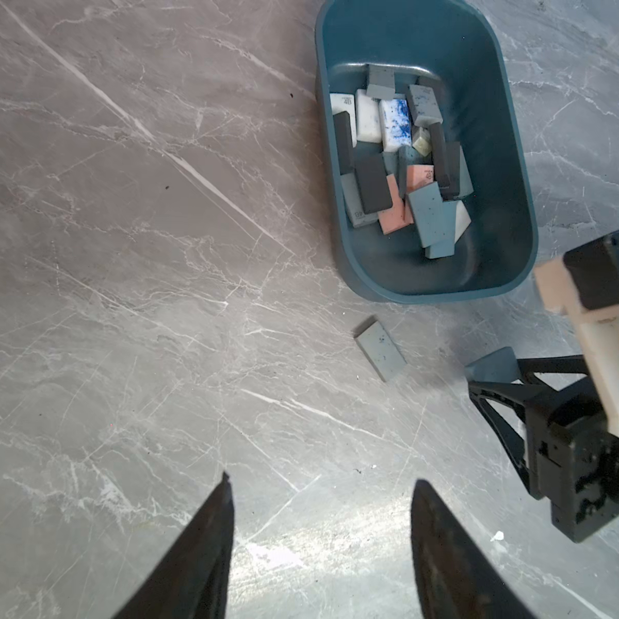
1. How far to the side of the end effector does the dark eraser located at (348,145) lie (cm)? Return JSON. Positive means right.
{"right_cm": 2.0}
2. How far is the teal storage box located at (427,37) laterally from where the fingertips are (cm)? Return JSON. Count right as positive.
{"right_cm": 9.5}
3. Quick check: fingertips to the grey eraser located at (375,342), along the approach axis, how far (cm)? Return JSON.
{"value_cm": 18.7}
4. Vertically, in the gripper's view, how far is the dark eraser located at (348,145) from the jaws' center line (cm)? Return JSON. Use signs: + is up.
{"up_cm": 6.8}
